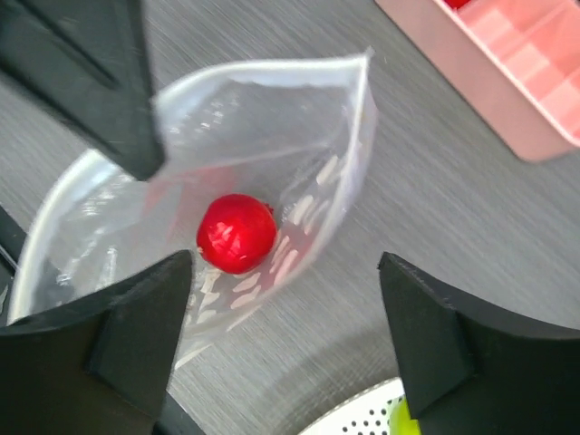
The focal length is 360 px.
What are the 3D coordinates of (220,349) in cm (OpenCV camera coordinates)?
(-7.5, 14.0, 37.3)

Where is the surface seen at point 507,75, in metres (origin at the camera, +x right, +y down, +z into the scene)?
(0.199, -0.130, 0.323)

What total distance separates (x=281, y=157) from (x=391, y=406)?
28.3 centimetres

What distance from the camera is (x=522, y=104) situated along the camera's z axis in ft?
1.083

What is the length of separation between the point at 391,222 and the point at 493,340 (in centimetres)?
33.0

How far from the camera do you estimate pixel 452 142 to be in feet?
1.311

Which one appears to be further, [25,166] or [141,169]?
[25,166]

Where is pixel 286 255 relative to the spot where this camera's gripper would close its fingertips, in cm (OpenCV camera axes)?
(-0.2, 2.3, 23.4)

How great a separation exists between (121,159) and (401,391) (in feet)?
1.120

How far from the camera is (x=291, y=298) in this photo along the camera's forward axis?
0.379 metres

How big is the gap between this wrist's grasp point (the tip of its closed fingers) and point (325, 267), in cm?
23.9

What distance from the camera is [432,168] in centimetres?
39.6

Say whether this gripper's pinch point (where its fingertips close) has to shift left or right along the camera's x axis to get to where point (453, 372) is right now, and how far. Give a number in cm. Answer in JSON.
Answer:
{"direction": "right", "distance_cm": 4.1}

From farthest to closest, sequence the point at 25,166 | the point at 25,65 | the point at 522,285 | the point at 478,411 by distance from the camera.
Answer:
the point at 25,166 > the point at 522,285 > the point at 25,65 > the point at 478,411

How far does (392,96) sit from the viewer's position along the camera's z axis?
0.410 metres

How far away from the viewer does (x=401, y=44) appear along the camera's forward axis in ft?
1.374

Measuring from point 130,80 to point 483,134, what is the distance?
0.387 meters

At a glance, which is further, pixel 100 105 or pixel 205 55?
pixel 205 55

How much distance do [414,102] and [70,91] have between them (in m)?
0.366

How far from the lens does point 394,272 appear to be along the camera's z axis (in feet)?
0.423

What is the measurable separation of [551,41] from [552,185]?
159 millimetres

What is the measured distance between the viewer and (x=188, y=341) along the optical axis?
375 mm

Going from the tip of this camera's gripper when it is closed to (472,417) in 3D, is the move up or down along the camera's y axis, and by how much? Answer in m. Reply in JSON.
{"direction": "down", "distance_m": 0.026}

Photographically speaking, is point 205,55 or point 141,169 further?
point 205,55

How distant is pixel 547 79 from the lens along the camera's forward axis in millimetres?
401

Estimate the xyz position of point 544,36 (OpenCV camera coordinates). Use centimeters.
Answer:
(28.1, -20.0, 39.0)

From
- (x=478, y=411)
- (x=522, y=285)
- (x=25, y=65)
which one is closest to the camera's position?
(x=478, y=411)
